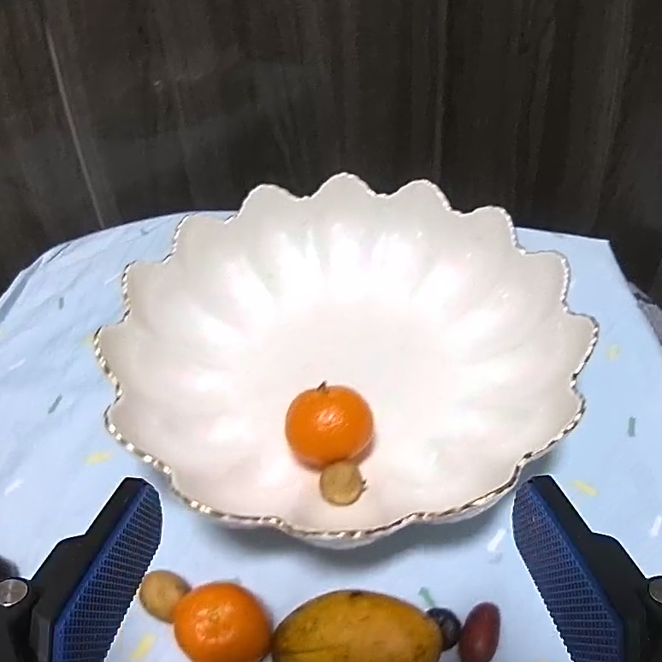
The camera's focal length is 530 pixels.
the on-screen vertical direction for getting the red date located at (478, 642) to the tangerine located at (330, 427) is up
Carrying the tangerine located at (330, 427) to the red date located at (478, 642) means a horizontal move to the right in the frame.
